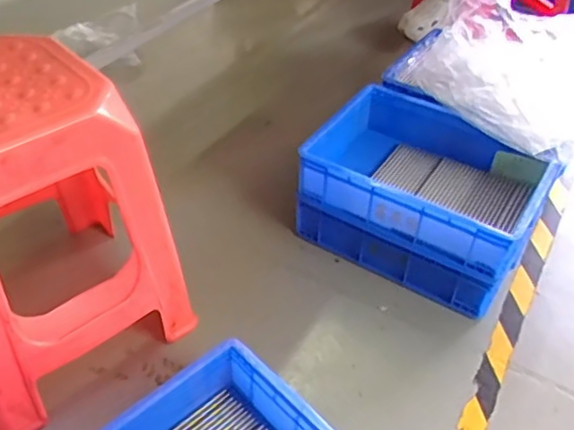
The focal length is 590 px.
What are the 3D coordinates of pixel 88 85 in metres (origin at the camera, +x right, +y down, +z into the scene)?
(-0.251, -0.164, 0.735)

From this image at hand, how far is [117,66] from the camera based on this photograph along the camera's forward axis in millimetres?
1461

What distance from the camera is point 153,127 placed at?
1467mm

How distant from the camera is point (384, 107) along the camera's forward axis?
3.910ft

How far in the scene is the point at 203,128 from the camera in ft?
4.574

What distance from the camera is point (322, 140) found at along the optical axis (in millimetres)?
1072

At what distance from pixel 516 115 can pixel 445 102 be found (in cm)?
13.4

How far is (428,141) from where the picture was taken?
1.178 m

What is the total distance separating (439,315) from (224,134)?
24.69 inches

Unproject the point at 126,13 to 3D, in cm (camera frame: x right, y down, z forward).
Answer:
(-44.6, -55.8, 161.3)

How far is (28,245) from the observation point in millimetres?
1215

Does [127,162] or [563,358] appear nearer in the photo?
[127,162]

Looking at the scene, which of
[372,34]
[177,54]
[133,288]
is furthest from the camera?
[177,54]

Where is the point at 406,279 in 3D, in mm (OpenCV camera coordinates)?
(217, 118, 1076)

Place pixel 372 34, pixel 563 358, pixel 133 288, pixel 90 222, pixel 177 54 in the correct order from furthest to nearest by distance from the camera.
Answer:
pixel 177 54, pixel 372 34, pixel 90 222, pixel 563 358, pixel 133 288

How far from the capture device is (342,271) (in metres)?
1.097

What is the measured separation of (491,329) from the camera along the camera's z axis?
101.4 centimetres

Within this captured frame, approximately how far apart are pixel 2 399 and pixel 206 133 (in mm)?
764

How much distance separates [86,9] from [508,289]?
2.036 m

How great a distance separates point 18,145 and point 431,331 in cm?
71.6

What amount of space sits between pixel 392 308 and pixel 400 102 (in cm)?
41.0

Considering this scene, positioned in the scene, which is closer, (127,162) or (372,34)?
(127,162)

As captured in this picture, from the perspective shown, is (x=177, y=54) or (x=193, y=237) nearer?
(x=193, y=237)
